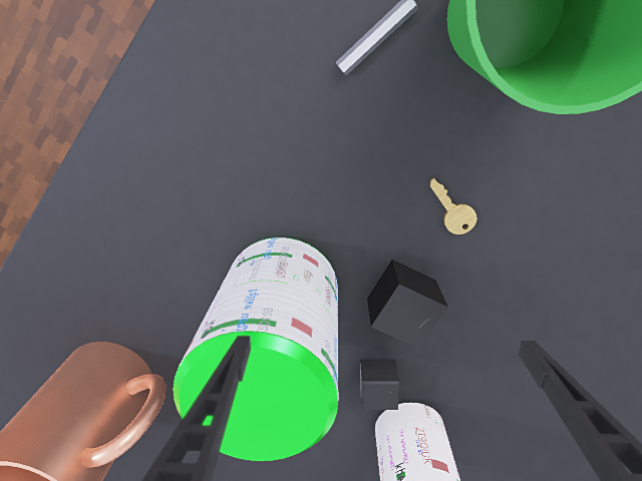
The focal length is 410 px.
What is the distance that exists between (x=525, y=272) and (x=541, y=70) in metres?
0.129

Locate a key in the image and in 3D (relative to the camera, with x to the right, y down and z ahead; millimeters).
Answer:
(454,211), at (83, -18, 255)

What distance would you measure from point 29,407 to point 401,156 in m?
0.271

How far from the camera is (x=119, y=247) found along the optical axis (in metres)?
0.275

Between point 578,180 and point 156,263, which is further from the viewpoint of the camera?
point 156,263

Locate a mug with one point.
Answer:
[82, 417]

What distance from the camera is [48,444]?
228mm

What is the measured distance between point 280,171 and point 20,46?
0.834 m

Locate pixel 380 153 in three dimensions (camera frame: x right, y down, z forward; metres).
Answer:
(0.035, -0.052, 0.245)

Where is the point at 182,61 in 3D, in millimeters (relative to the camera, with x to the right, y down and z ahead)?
(-77, -99, 229)

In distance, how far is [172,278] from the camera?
0.930 ft

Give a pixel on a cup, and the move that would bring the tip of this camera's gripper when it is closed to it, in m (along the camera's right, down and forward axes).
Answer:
[553, 49], offset (0.097, -0.130, 0.076)

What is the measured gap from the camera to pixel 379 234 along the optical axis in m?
0.266

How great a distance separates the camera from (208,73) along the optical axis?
231 millimetres

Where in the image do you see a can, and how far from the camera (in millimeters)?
[284,355], 169 millimeters

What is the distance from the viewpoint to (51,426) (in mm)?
237

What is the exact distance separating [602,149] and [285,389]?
22.3 centimetres

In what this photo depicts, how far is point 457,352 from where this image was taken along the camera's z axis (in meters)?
0.299

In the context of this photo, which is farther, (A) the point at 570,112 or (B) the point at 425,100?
(B) the point at 425,100

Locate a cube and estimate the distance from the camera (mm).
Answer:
(379, 384), 281 mm

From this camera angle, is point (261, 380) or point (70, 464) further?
point (70, 464)

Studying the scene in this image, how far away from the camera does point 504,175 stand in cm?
24.8
